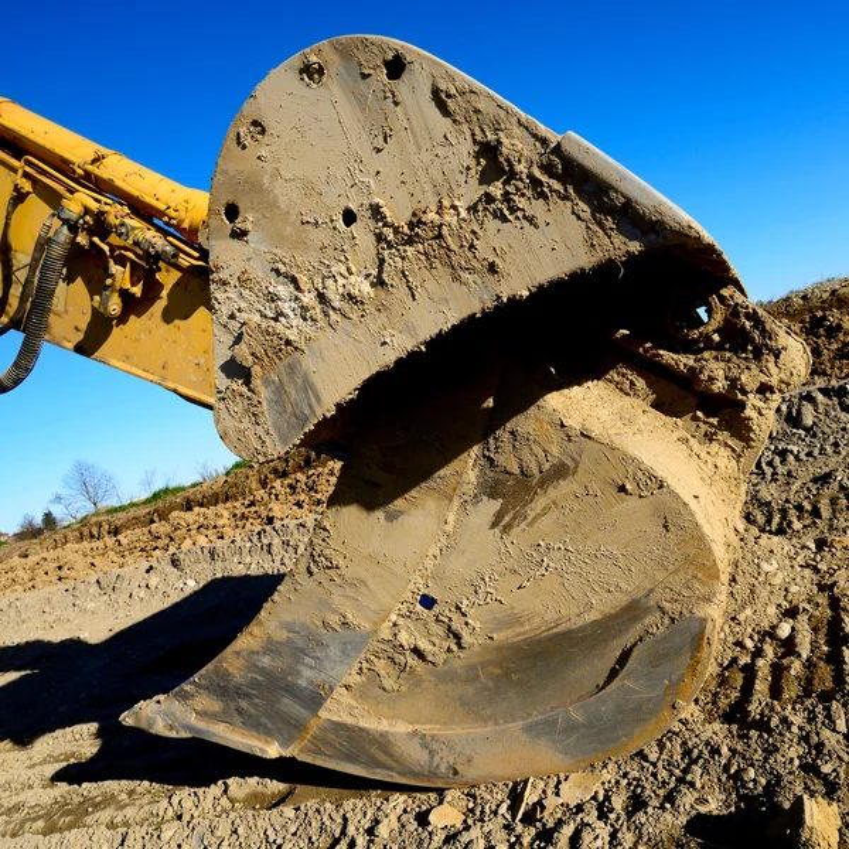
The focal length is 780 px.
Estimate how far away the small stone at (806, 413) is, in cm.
506.2
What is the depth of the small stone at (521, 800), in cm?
239.4
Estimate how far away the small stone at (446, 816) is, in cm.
241.0
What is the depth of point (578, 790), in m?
2.361
